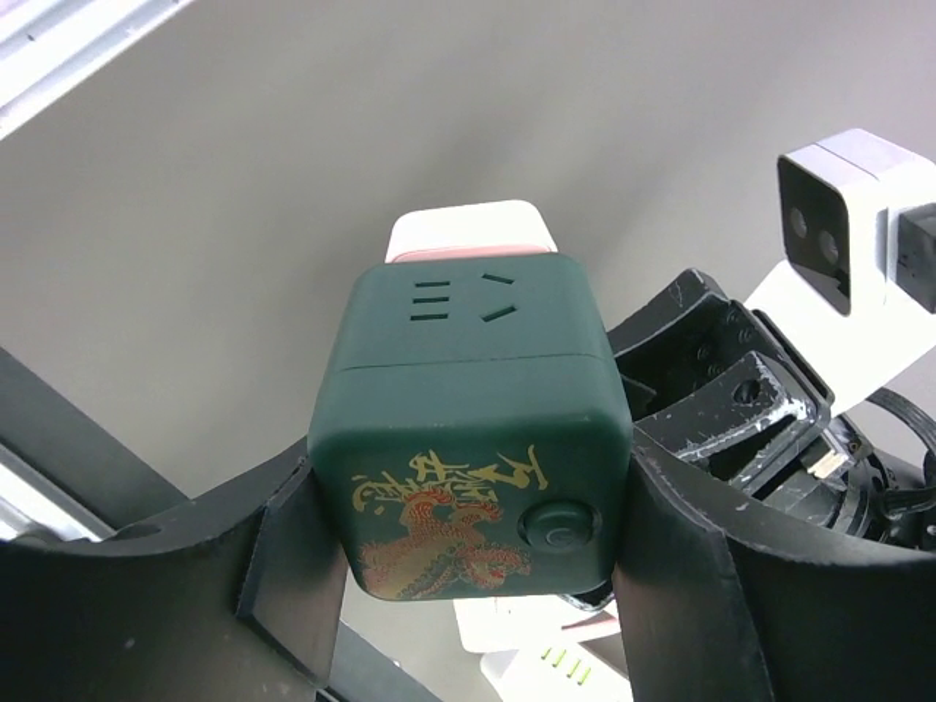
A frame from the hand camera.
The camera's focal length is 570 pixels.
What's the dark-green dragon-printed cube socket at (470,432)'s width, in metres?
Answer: about 0.056 metres
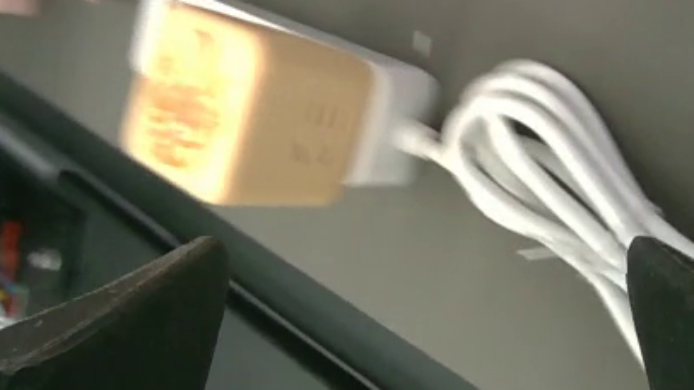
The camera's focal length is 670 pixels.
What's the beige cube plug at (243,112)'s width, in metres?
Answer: about 0.078 metres
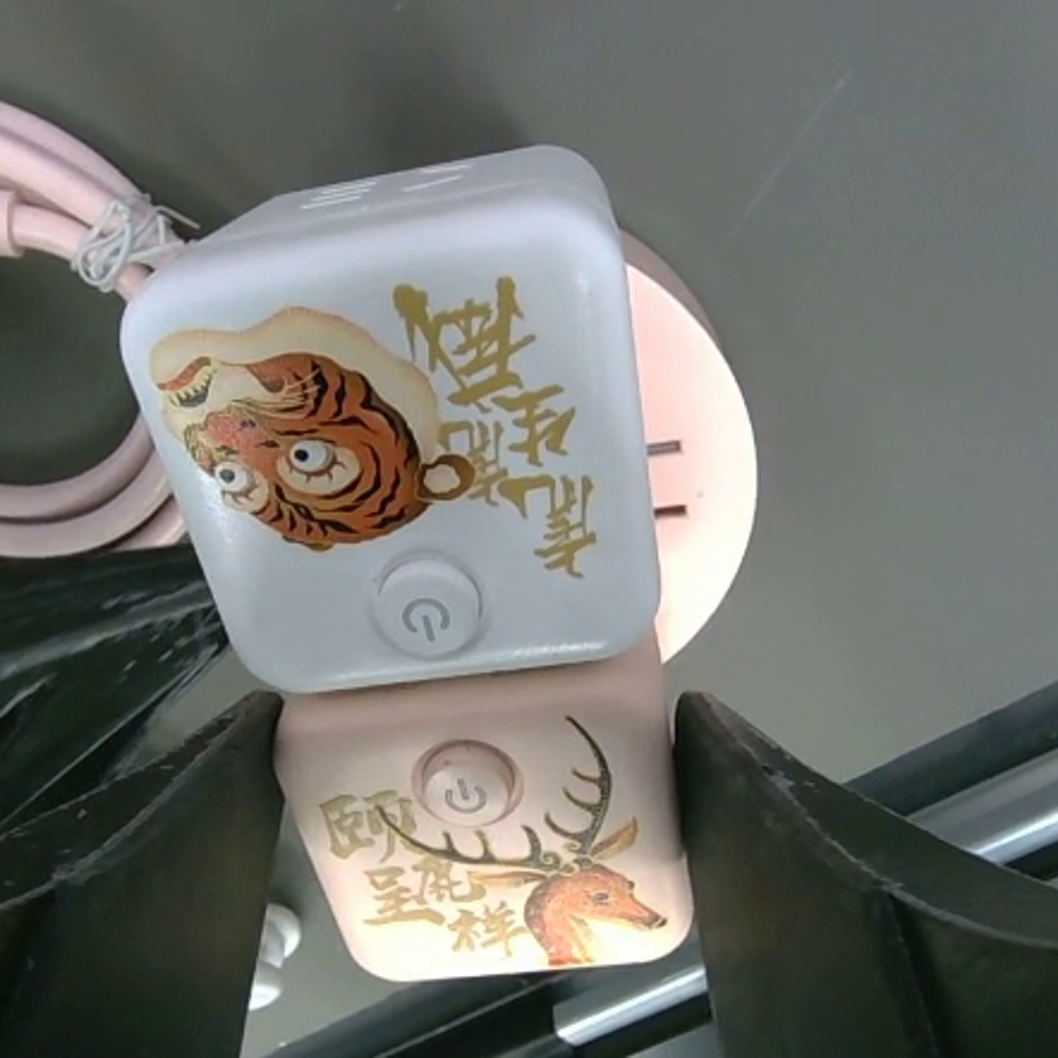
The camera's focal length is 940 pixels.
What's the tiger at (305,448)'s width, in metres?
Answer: about 0.030 metres
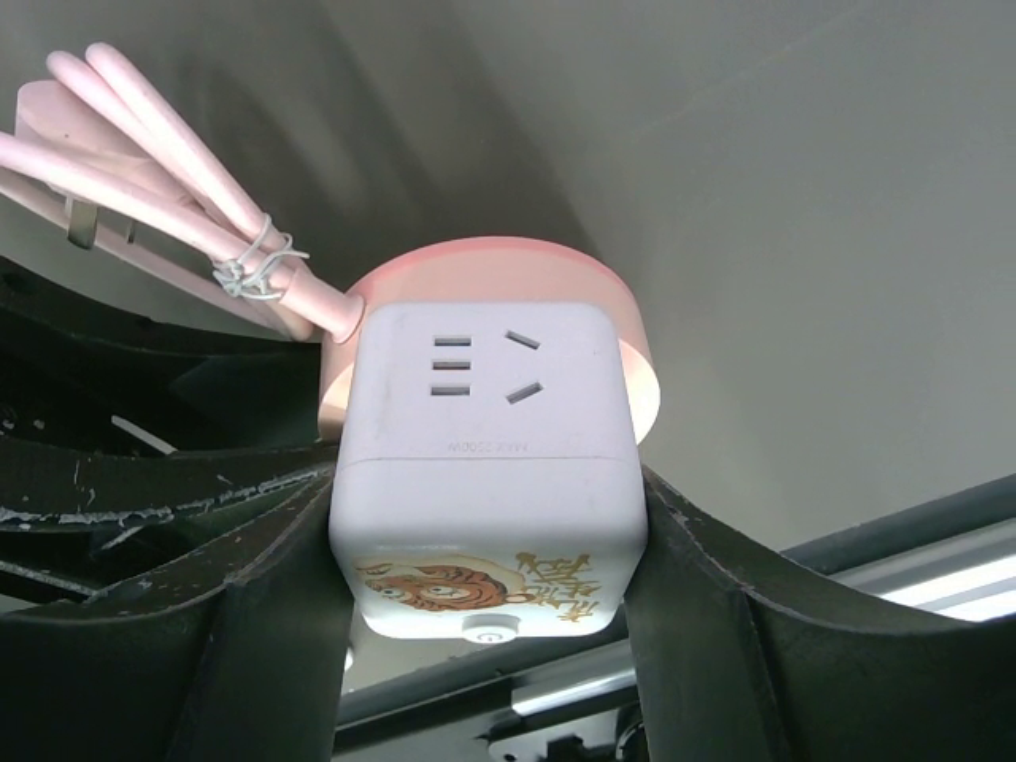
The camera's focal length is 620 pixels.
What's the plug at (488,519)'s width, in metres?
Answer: about 0.053 metres
